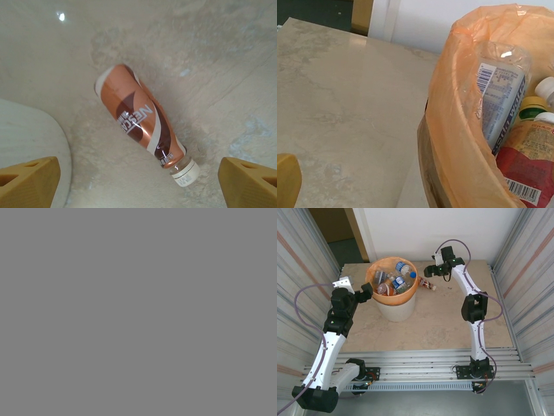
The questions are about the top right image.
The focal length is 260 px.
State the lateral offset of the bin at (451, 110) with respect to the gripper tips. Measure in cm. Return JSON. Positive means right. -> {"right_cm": 1.5}
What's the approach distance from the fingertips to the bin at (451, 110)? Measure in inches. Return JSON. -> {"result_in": 2.1}
